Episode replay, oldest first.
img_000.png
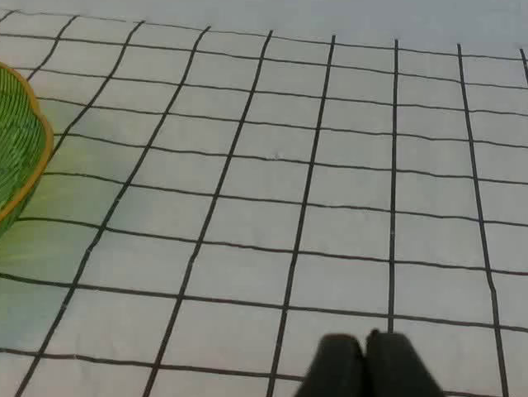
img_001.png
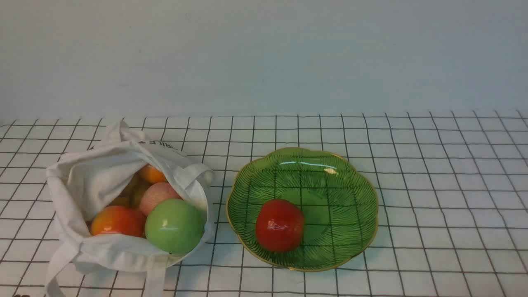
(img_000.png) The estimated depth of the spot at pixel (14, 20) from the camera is 622 mm.
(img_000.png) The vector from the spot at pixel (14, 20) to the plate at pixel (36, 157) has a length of 278 mm.
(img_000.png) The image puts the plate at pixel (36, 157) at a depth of 386 mm.
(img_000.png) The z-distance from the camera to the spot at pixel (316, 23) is 607 mm.
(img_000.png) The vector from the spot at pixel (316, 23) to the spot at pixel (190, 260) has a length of 290 mm.
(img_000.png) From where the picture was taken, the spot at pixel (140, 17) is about 625 mm away.
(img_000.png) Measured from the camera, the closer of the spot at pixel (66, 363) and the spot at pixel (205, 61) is the spot at pixel (66, 363).
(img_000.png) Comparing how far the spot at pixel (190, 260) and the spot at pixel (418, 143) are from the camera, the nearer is the spot at pixel (190, 260).
